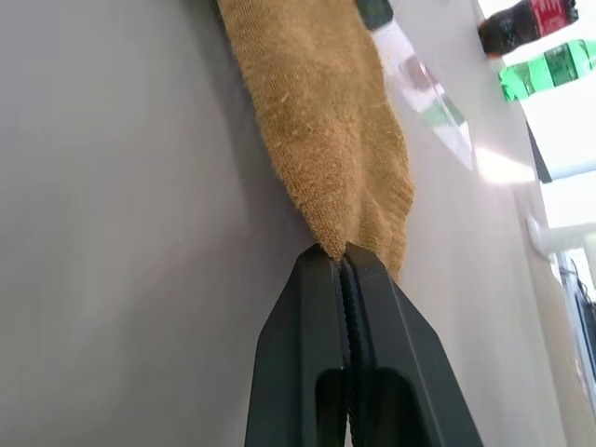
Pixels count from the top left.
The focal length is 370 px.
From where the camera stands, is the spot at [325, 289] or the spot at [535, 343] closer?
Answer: spot at [325, 289]
